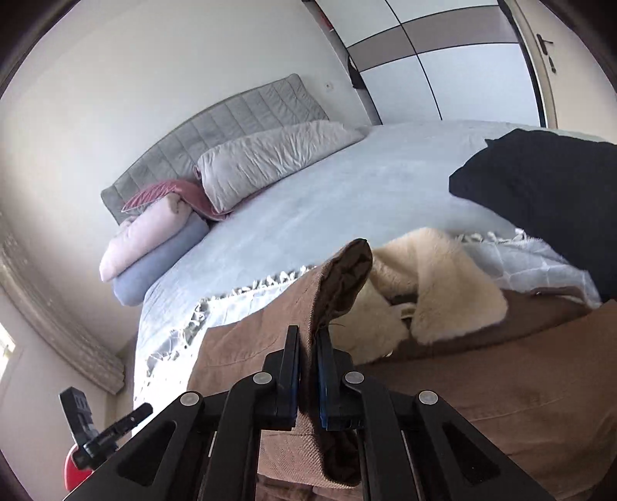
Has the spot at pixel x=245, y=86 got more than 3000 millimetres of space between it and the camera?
Nope.
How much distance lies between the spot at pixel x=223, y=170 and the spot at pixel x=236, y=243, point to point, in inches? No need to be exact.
Measured point to point, the spot at pixel x=223, y=170 and the spot at pixel x=236, y=243 are 21 inches apart.
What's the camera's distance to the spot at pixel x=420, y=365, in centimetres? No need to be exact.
In camera coordinates, the spot at pixel x=420, y=365 has a depth of 22 centimetres.
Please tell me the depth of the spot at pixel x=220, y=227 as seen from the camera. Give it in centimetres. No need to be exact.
The spot at pixel x=220, y=227 lies at roughly 103 centimetres from the camera.
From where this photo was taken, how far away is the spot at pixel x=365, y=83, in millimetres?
Along the camera's viewing axis, the spot at pixel x=365, y=83 is 1689 millimetres out.
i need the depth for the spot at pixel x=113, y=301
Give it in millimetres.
Looking through the camera, the spot at pixel x=113, y=301 is about 1528 millimetres away.
